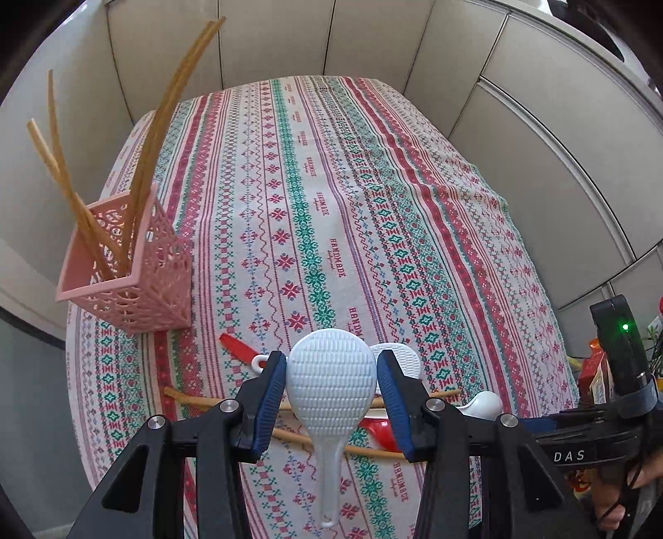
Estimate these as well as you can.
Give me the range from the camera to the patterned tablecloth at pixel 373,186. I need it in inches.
11.7 inches
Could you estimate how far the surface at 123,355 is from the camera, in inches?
6.7 inches
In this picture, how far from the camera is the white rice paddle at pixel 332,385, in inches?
4.3 inches
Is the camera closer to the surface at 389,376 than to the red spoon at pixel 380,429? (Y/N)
Y
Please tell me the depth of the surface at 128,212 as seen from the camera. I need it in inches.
5.1 inches
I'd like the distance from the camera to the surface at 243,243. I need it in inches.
9.5 inches
